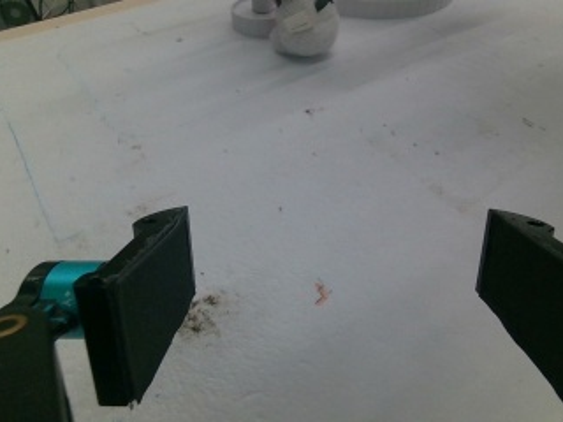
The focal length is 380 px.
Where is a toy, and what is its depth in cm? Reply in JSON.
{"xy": [305, 27], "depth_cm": 29.8}
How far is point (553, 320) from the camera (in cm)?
7.7
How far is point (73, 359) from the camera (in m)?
0.148
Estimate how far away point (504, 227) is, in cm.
9.3
